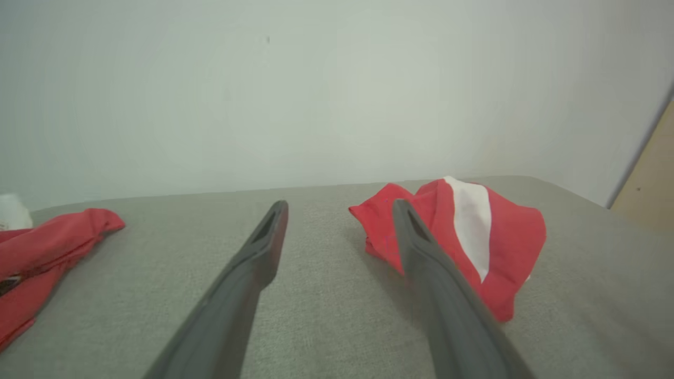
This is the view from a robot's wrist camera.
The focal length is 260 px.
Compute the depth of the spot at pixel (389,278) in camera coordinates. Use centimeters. About 26.7 centimeters
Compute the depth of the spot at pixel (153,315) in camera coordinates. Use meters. About 0.208 meters
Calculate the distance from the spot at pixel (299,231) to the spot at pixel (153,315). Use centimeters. About 16.8 centimeters
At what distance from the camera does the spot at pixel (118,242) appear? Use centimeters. About 28.5 centimeters
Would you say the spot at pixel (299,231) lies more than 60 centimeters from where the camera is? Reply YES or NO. NO
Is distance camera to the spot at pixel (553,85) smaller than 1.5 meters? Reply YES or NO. YES
